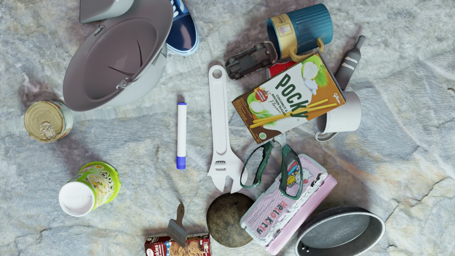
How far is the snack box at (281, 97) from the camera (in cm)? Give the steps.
Edge pixels: (245, 125), (333, 76)
Real size ~ 19.0 cm
Size in pixels = sqrt((333 - 245)**2 + (125 - 76)**2) = 101 px
Focal length ~ 330 px
Distance from the camera = focal length * real size / size in pixels = 330 * 19.0 / 101 = 62.1 cm
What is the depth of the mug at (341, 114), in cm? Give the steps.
Edge pixels: (315, 139), (358, 97)
Real size ~ 12.2 cm
Size in pixels = sqrt((358 - 315)**2 + (139 - 97)**2) = 60 px
Distance from the camera = focal length * real size / size in pixels = 330 * 12.2 / 60 = 67.1 cm
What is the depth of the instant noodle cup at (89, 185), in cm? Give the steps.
Edge pixels: (66, 213), (113, 167)
Real size ~ 13.5 cm
Size in pixels = sqrt((113 - 66)**2 + (213 - 167)**2) = 66 px
Distance from the camera = focal length * real size / size in pixels = 330 * 13.5 / 66 = 67.5 cm
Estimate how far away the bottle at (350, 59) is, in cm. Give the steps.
Edge pixels: (364, 36), (339, 85)
Real size ~ 11.3 cm
Size in pixels = sqrt((364 - 339)**2 + (85 - 36)**2) = 55 px
Distance from the camera = focal length * real size / size in pixels = 330 * 11.3 / 55 = 67.8 cm
